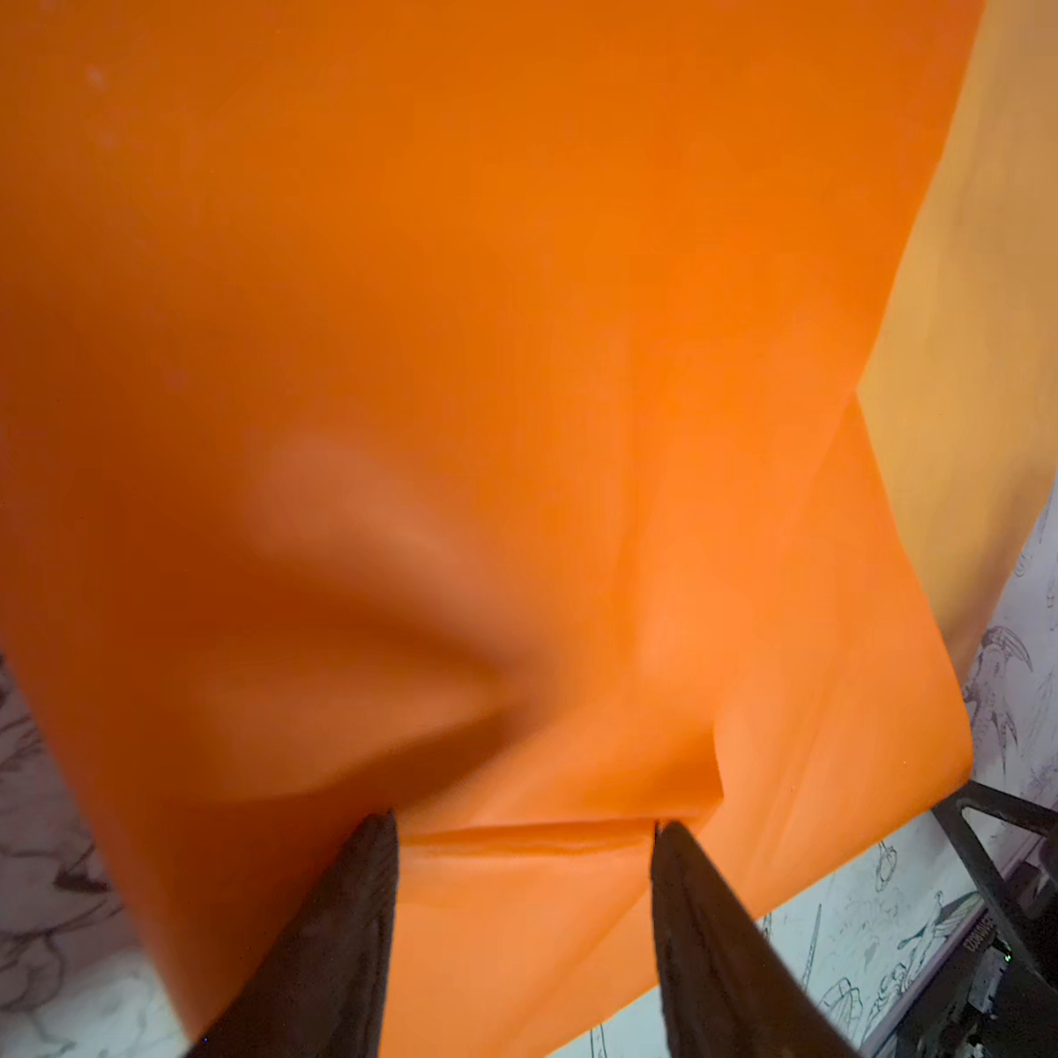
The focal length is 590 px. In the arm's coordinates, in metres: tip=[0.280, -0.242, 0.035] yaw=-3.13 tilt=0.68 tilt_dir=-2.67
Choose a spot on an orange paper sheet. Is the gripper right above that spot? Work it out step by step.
Orange paper sheet: at (363, 321)
Where the gripper would land: (450, 791)
Offset right in the picture ≈ -0.018 m
Offset up in the picture ≈ 0.076 m
Picture right, in the arm's axes = (cos(yaw), sin(yaw)) = (cos(-3.13), sin(-3.13)) = (-1.000, -0.012)
Picture up, in the arm's axes = (-sin(yaw), cos(yaw)) = (0.012, -1.000)
Move = offset right × picture right + offset up × picture up = -0.018 × (-1.000, -0.012) + 0.076 × (0.012, -1.000) = (0.019, -0.076) m
New position = tip + move = (0.280, -0.242) + (0.019, -0.076) = (0.299, -0.318) m
Length of the move = √(0.019² + (-0.076)²) = 0.078 m
Lined up (within 0.02 m)? 0.078 ≥ 0.02, so no
